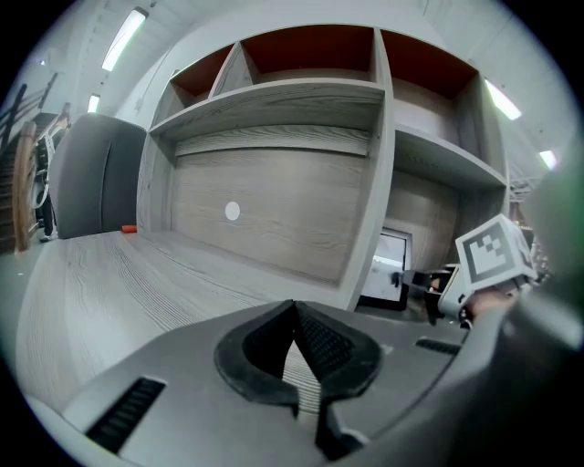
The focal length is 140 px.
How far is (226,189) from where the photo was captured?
342mm

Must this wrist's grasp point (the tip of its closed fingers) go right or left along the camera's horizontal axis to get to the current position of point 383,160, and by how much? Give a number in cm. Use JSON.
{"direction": "right", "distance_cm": 9.9}

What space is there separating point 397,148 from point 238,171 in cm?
34.0

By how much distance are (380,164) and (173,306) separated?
0.318m

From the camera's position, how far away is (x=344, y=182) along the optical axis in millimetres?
265

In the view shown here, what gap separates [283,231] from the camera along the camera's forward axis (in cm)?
31.5

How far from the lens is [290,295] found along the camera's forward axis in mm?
223

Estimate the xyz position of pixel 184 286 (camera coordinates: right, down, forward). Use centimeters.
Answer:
(-16.9, 8.5, 17.9)

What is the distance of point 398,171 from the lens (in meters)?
0.230

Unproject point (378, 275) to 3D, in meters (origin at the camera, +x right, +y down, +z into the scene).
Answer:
(0.160, 0.077, 0.224)

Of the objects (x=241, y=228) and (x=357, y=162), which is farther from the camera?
(x=241, y=228)

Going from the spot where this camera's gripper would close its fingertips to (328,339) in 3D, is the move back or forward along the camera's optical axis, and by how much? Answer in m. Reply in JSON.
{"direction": "back", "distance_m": 0.044}

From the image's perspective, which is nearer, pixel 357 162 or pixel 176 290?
pixel 176 290

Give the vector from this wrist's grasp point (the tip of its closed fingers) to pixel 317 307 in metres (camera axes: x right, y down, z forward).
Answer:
(0.011, 0.002, -0.015)

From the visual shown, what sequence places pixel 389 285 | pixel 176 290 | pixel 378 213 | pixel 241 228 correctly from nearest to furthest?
pixel 378 213 < pixel 176 290 < pixel 389 285 < pixel 241 228

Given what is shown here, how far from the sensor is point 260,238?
33.3cm

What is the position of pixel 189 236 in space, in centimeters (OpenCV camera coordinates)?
(-34.2, 1.1, 40.2)

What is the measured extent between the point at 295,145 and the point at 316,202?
0.135 meters

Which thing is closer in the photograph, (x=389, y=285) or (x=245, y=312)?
(x=245, y=312)

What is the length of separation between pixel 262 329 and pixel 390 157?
0.203 m

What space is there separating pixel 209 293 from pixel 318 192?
0.894 feet

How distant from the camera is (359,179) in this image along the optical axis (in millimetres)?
255

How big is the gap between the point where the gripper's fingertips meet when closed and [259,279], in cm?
16.3

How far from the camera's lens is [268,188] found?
0.311 meters

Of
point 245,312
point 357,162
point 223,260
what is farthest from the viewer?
point 223,260

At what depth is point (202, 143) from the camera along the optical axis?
0.331 metres

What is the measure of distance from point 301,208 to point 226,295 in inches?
8.70
